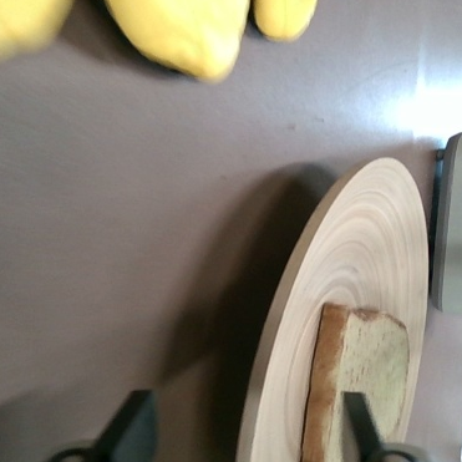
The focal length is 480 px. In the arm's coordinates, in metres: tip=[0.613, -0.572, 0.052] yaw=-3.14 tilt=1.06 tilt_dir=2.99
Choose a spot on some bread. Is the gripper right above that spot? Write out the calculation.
Bread: at (361, 355)
Going straight down, the gripper lands at: (132, 393)
Offset right in the picture ≈ 0.129 m
Offset up in the picture ≈ -0.026 m (as if seen from straight overhead; perspective puts the point's pixel above the landing spot)
Picture right, in the arm's axes = (cos(yaw), sin(yaw)) = (cos(-3.14), sin(-3.14)) = (-1.000, -0.002)
Picture up, in the arm's axes = (-sin(yaw), cos(yaw)) = (0.002, -1.000)
Move = offset right × picture right + offset up × picture up = 0.129 × (-1.000, -0.002) + (-0.026) × (0.002, -1.000) = (-0.129, 0.026) m
New position = tip + move = (0.613, -0.572) + (-0.129, 0.026) = (0.484, -0.546) m
Length of the move = √((-0.129)² + 0.026²) = 0.132 m
Lined up (within 0.02 m)? 0.132 ≥ 0.02, so no
